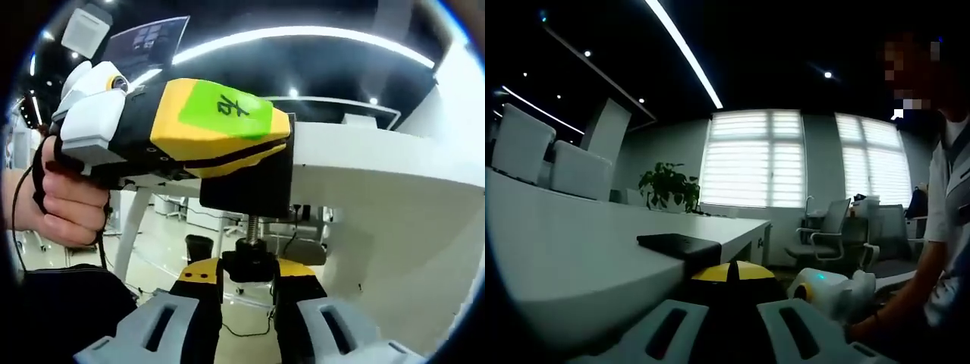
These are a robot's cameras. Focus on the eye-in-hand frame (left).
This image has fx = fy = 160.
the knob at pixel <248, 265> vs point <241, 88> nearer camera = The knob at pixel <248, 265>
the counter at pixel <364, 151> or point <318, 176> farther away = Point <318, 176>
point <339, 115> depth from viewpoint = 292.2 cm
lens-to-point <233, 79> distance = 259.8 cm
